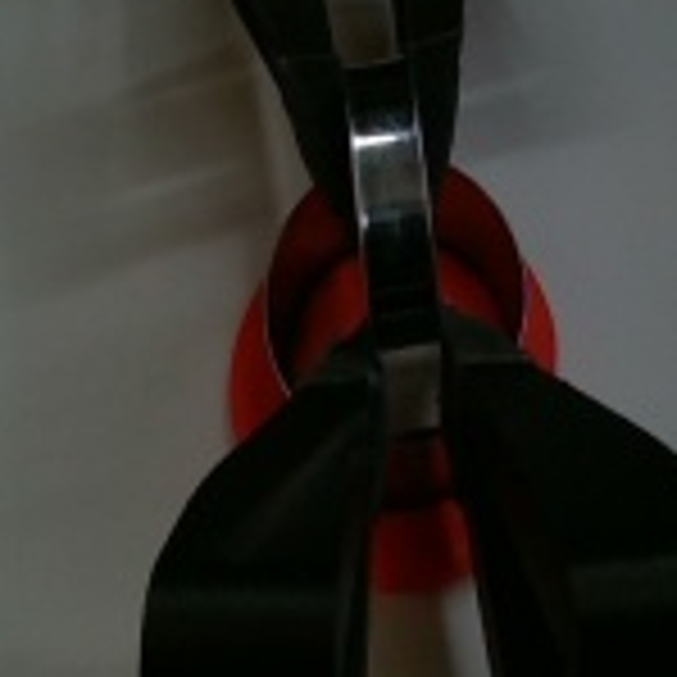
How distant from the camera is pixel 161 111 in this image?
20.0 centimetres

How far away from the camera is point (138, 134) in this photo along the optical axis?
7.81 inches

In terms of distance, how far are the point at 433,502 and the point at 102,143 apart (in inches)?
4.66

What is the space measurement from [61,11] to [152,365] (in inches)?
3.90

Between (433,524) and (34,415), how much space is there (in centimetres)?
9.6

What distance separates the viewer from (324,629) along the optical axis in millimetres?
72

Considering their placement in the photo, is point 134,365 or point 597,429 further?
point 134,365

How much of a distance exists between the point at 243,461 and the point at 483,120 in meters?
0.123

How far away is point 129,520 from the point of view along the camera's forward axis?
6.38 inches

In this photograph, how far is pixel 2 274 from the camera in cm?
18.7

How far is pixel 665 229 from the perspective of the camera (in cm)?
17.6

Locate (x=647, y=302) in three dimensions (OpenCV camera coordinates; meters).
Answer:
(0.075, -0.007, 0.170)

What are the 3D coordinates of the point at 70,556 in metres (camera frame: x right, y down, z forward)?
(-0.059, 0.036, 0.161)

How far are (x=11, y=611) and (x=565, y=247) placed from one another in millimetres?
142

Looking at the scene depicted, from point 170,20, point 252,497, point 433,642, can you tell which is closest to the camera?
point 252,497

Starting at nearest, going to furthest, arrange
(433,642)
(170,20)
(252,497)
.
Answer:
(252,497) → (433,642) → (170,20)

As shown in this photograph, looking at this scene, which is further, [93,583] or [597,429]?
[93,583]

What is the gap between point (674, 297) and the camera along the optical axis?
0.556 feet

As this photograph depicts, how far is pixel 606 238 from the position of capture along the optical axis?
0.176 meters

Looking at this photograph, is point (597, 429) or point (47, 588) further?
point (47, 588)

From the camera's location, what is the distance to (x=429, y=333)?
115 mm

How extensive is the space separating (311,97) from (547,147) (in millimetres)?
80

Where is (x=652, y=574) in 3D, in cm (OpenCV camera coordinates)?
(3.2, 1.8, 7.1)
